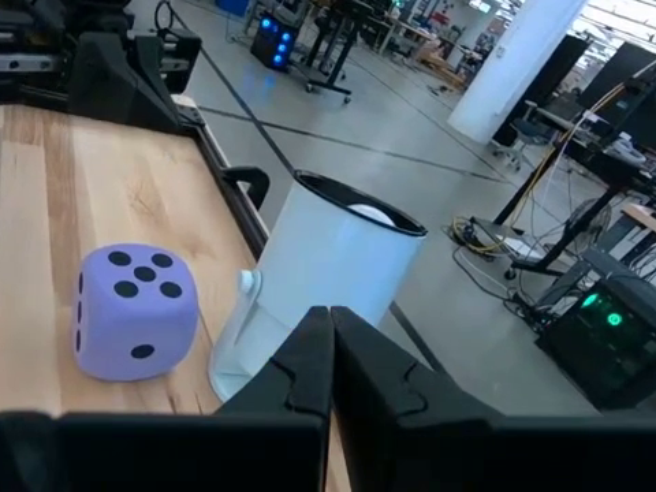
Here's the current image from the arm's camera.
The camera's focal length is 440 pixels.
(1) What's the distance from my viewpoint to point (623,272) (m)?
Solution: ~2.50 meters
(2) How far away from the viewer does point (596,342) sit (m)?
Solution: ~2.38 meters
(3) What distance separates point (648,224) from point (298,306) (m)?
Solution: ~2.59 meters
